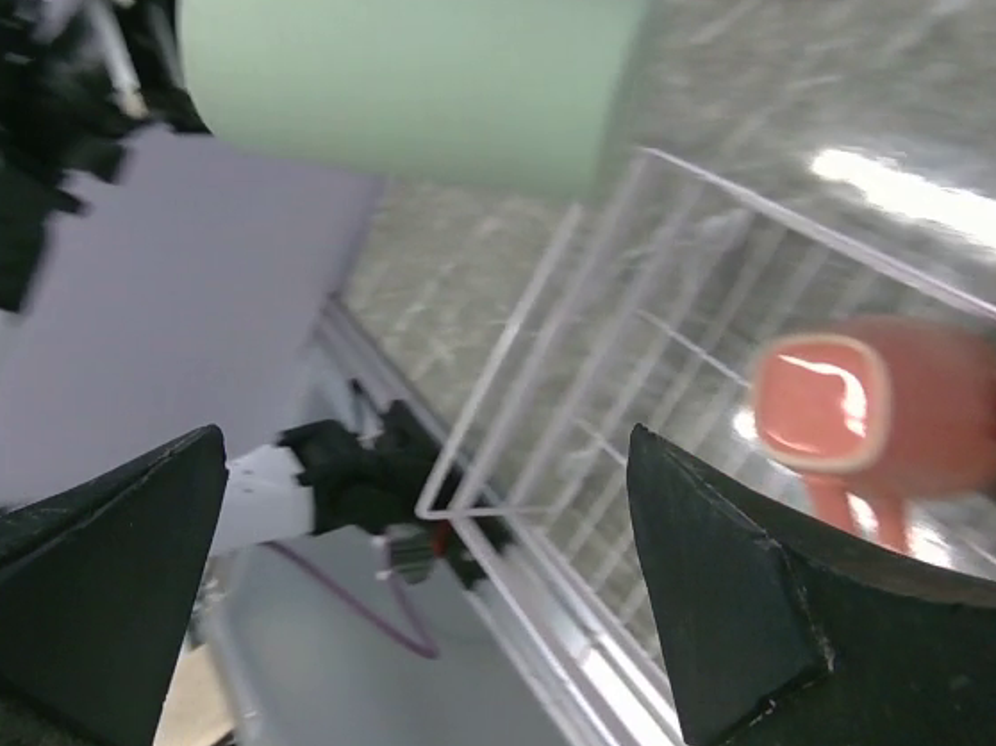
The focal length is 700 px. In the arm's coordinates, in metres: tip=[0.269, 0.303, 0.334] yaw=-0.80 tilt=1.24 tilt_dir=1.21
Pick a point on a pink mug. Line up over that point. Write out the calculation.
Pink mug: pixel (880, 407)
Where the gripper would land: (801, 451)
Offset right in the picture ≈ 0.028 m
Offset up in the picture ≈ 0.015 m
Picture right, in the arm's axes = (cos(yaw), sin(yaw)) = (cos(-0.80), sin(-0.80)) = (0.697, -0.717)
Picture up, in the arm's axes = (-sin(yaw), cos(yaw)) = (0.717, 0.697)
Move = offset right × picture right + offset up × picture up = 0.028 × (0.697, -0.717) + 0.015 × (0.717, 0.697) = (0.030, -0.010) m
New position = tip + move = (0.269, 0.303) + (0.030, -0.010) = (0.299, 0.293) m
Distance to move = √(0.030² + (-0.010)²) = 0.032 m
Lined up before the move (within 0.02 m)? 0.032 ≥ 0.02, so no
